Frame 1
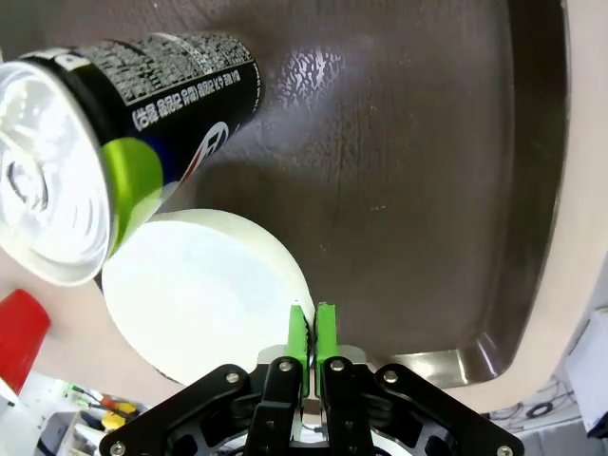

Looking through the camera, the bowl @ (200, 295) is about 6.0 in away.
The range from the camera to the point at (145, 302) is 6.1 in.
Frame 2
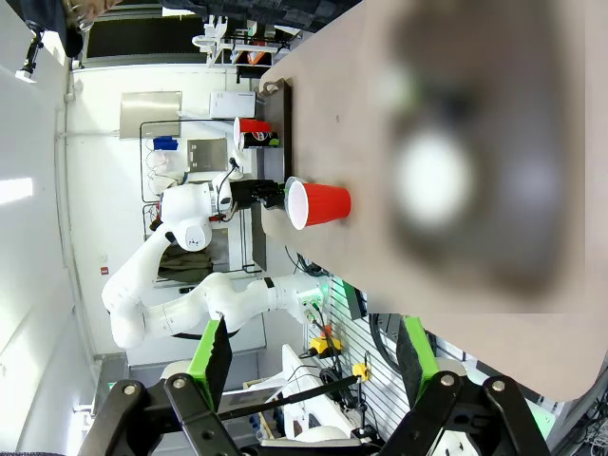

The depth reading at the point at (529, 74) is 11.8 in.
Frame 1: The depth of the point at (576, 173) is 6.0 in.
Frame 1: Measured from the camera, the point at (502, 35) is 4.8 in away.
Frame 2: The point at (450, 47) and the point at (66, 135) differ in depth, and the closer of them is the point at (450, 47).
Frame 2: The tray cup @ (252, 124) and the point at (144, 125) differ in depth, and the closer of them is the tray cup @ (252, 124).
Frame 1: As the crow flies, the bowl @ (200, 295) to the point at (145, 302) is 1.2 in.
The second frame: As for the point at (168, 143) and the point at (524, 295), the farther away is the point at (168, 143).
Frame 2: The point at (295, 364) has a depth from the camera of 53.1 in.
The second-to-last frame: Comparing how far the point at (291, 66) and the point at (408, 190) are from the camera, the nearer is the point at (291, 66).
